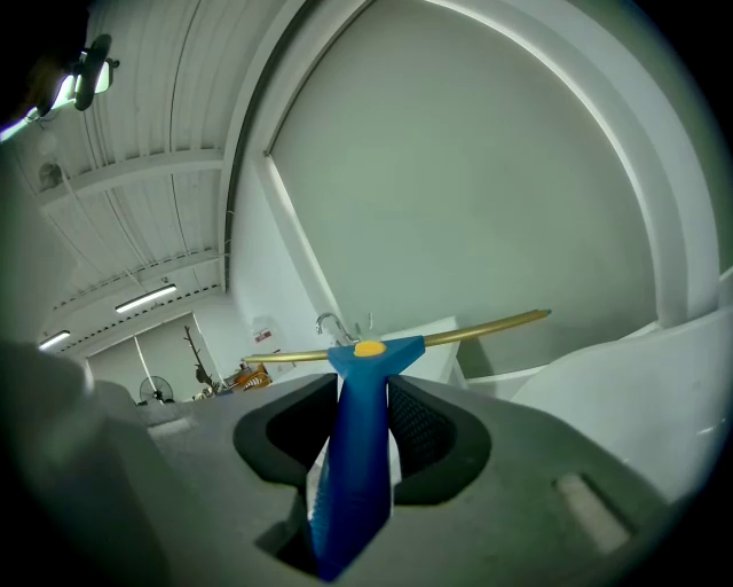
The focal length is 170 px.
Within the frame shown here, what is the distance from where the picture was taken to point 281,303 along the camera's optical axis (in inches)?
56.10

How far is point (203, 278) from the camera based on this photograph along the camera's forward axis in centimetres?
265.9

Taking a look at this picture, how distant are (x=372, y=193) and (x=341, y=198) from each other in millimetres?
206

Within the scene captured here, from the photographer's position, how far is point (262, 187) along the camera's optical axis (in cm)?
107.0

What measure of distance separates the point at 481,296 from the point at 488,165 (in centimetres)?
47.0

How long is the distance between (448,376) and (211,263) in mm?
3673

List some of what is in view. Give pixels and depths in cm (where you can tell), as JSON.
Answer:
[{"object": "blue handle", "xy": [361, 436], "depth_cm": 7.4}, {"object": "blade", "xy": [480, 331]}]

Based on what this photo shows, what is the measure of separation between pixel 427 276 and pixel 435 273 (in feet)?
0.13

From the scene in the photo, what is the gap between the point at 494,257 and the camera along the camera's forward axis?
1.707ft

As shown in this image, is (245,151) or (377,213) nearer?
(377,213)

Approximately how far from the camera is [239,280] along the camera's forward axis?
2.28 metres

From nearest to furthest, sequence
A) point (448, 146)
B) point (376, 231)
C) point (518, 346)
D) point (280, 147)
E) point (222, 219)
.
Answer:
point (448, 146) → point (518, 346) → point (376, 231) → point (280, 147) → point (222, 219)

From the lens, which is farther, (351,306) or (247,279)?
(247,279)

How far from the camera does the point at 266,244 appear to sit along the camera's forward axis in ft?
4.17

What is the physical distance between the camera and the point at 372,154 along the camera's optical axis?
0.67m

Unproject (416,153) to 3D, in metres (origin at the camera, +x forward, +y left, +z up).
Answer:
(0.559, -0.204, 0.550)

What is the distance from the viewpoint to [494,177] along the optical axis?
43.3cm

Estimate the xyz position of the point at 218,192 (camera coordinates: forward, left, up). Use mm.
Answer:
(1453, 1670, 1146)
